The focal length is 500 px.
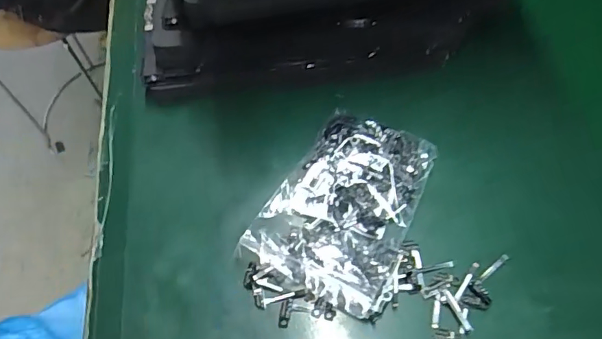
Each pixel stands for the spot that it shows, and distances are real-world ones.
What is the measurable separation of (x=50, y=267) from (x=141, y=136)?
3.027 feet

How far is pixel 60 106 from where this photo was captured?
1.343m

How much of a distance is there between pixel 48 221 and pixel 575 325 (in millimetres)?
1174

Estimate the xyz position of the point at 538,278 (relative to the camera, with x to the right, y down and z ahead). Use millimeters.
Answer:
(160, 74, 335)

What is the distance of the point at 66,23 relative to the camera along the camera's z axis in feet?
2.666

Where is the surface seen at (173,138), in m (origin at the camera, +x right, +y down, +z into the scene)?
(-0.101, -0.025, 0.394)

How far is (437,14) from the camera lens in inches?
14.71

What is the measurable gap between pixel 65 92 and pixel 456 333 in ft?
4.259

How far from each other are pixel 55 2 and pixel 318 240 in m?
0.640

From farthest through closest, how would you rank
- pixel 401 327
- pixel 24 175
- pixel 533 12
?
pixel 24 175
pixel 533 12
pixel 401 327

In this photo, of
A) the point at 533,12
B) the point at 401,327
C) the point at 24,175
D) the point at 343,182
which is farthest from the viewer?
the point at 24,175

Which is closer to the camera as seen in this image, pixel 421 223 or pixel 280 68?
pixel 421 223

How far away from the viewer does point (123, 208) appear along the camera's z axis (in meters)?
0.371

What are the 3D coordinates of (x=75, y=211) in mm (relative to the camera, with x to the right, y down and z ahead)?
(-551, 101, 1210)

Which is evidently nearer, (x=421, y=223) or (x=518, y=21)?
(x=421, y=223)

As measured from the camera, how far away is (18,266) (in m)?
1.140

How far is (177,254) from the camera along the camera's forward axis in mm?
349

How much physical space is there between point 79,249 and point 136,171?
3.029 ft

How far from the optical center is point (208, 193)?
0.369m

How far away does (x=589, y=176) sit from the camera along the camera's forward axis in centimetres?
37.3

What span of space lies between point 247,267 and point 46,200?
1044 mm

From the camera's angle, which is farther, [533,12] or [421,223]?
[533,12]

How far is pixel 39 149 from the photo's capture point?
1235 millimetres
